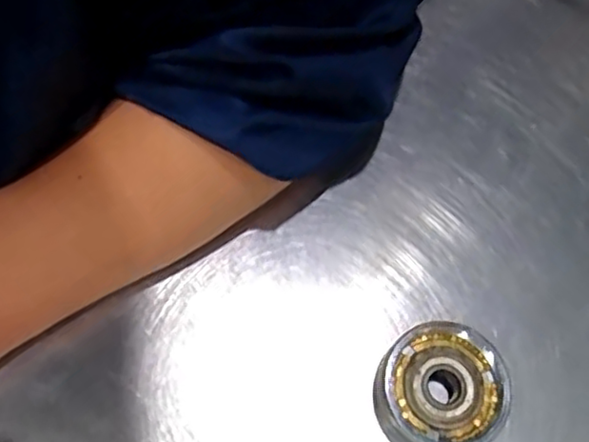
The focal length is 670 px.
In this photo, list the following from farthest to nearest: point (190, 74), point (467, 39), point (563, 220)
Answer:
point (467, 39), point (563, 220), point (190, 74)

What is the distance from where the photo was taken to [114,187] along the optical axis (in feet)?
0.815

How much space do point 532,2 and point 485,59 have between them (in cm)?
5.3

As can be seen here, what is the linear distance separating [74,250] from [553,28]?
269 mm

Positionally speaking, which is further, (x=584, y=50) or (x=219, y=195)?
(x=584, y=50)

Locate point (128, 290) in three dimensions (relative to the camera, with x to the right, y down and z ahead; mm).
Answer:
(-70, 29, 282)

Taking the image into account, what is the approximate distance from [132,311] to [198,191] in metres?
0.063

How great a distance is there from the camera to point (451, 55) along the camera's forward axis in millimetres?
338

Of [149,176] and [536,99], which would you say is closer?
[149,176]

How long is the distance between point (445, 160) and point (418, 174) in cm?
1.6

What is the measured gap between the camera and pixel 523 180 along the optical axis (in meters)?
0.315

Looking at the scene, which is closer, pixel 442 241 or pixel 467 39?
pixel 442 241

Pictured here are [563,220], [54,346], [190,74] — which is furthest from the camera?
[563,220]

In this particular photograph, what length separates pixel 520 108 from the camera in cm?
33.0

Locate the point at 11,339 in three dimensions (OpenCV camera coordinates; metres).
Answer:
(-0.105, 0.044, 0.247)

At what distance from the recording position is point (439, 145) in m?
0.318

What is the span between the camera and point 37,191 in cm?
24.7

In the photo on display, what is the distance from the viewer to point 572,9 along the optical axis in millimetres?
364

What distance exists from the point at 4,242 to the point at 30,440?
3.05 inches

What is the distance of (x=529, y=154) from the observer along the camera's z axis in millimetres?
321

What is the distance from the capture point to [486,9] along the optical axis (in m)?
0.353

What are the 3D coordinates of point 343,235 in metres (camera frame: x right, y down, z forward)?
(0.021, 0.006, 0.297)

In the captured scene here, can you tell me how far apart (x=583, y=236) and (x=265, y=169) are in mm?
154
